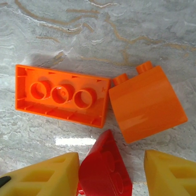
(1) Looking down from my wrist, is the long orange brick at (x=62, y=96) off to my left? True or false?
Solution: true
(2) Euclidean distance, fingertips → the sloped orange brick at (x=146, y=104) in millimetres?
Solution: 39 mm
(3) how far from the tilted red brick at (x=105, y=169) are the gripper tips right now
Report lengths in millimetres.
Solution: 10 mm
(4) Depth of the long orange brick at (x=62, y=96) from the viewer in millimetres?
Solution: 108 mm
